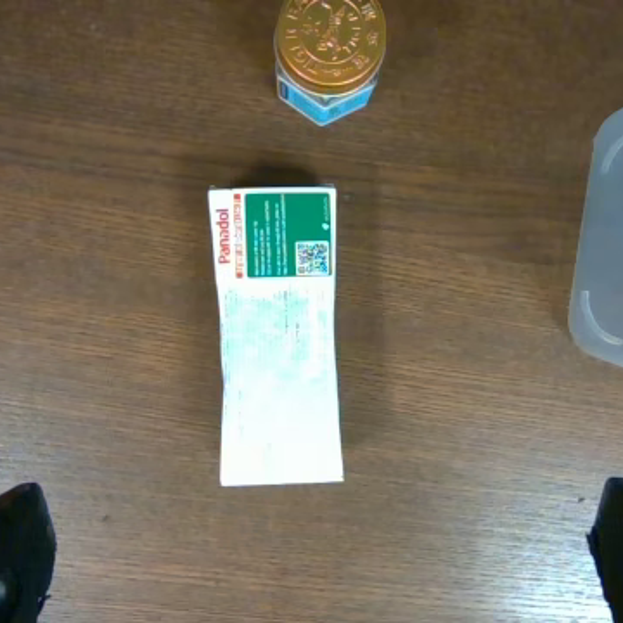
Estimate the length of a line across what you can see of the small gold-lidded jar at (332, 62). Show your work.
True size ~ 3.7 cm
Edges: (277, 62), (381, 62)
Size in the image = 381 - 277 = 104 px
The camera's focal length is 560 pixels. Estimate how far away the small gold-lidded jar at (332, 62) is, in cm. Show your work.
Depth = focal length * true size / size in the image = 560 * 3.7 / 104 = 19.9 cm
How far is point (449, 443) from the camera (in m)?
0.264
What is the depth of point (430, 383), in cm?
26.1
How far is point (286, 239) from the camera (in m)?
0.223
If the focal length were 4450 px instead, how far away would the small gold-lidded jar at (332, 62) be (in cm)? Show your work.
Depth = focal length * true size / size in the image = 4450 * 3.7 / 104 = 158.3 cm
